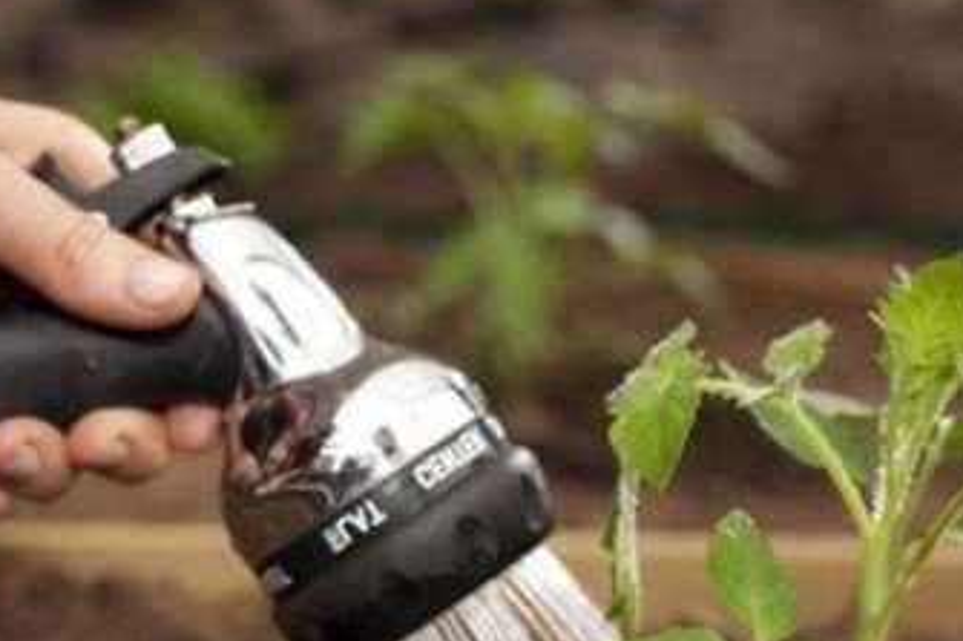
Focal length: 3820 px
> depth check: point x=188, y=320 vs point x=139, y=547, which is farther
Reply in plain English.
Measured from the camera, the farther of point x=188, y=320 and point x=139, y=547 is point x=139, y=547.
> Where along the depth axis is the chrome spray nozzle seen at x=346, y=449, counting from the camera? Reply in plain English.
Seen from the camera, the chrome spray nozzle seen at x=346, y=449 lies at a depth of 846 millimetres.
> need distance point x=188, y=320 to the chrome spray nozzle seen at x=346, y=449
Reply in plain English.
The distance from point x=188, y=320 to the chrome spray nozzle seen at x=346, y=449 is 52 millimetres.
